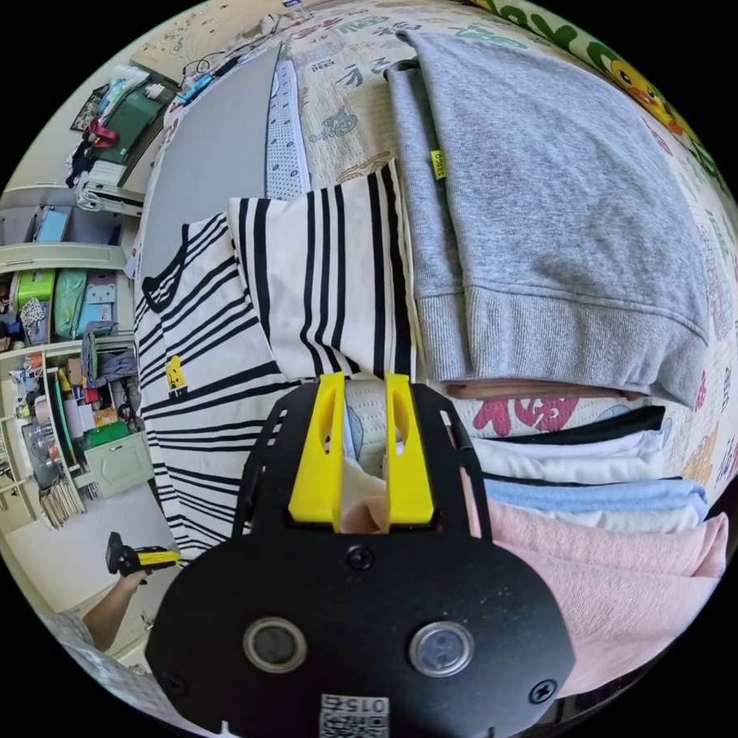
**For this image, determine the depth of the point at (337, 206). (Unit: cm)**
Around 33.2 cm.

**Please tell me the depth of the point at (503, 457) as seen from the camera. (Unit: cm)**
Around 24.6 cm.

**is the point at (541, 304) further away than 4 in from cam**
Yes.

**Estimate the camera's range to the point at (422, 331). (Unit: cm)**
Around 28.2 cm.

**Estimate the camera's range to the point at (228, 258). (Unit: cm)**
Around 40.1 cm.

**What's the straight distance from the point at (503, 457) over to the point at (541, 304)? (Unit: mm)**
Around 192 mm.

